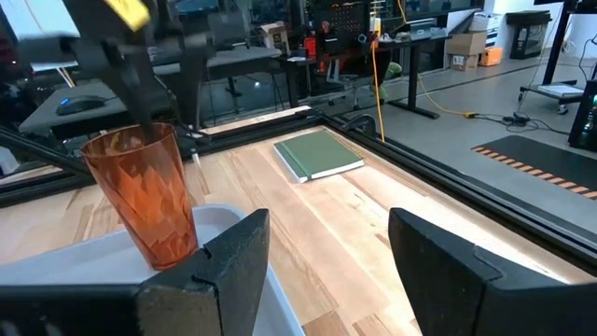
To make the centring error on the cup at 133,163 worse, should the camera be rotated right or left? right
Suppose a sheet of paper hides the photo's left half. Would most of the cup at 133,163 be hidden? yes
